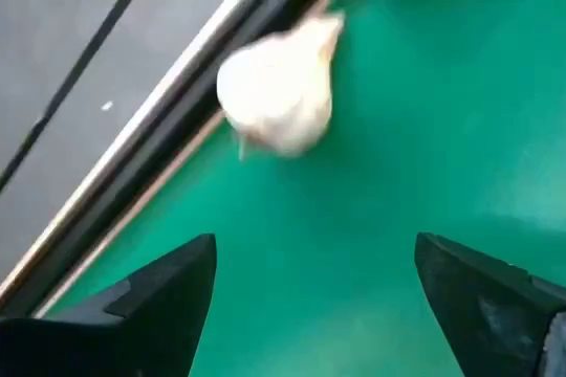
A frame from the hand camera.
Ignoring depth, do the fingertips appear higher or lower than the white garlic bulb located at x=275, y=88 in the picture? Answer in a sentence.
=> The fingertips are lower in the picture.
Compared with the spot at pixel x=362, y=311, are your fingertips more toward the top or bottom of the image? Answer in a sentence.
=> The fingertips are nearer the top of the image than the spot at pixel x=362, y=311.
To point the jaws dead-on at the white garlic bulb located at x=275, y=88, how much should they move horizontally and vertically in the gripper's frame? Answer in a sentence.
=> Shift 1.6 centimeters to the left and 4.6 centimeters up.
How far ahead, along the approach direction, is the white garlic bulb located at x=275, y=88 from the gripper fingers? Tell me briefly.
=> 3.7 centimeters in the pointing direction.
